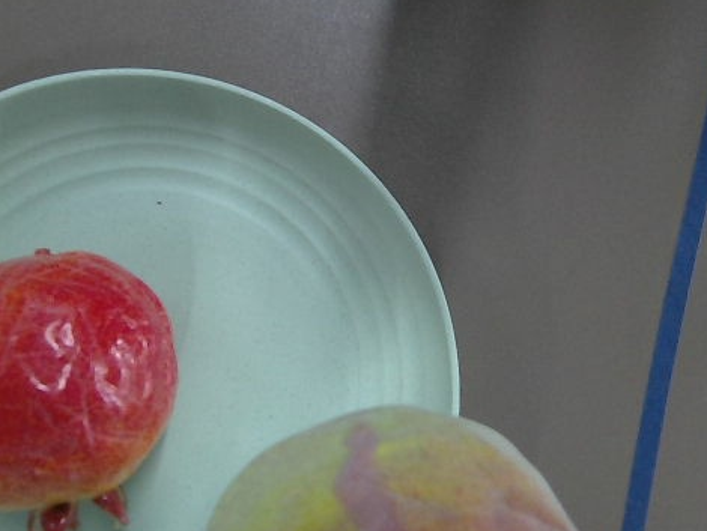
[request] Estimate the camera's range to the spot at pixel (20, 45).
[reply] Roughly 0.262 m from the viewpoint.
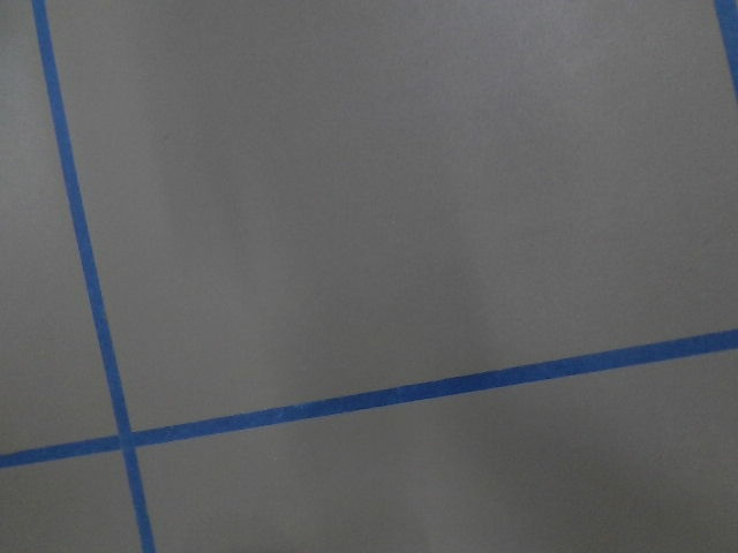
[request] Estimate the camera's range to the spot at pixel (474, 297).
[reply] Roughly 0.303 m from the viewpoint.
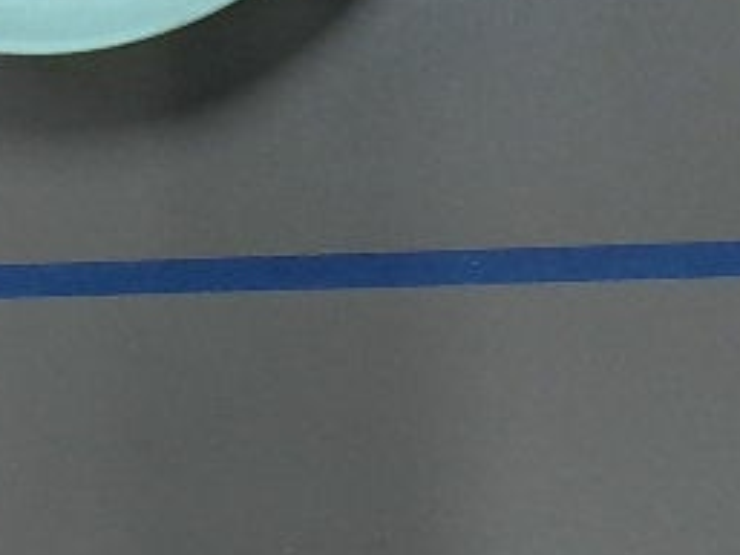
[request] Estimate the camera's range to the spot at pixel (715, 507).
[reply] Roughly 0.376 m from the viewpoint.
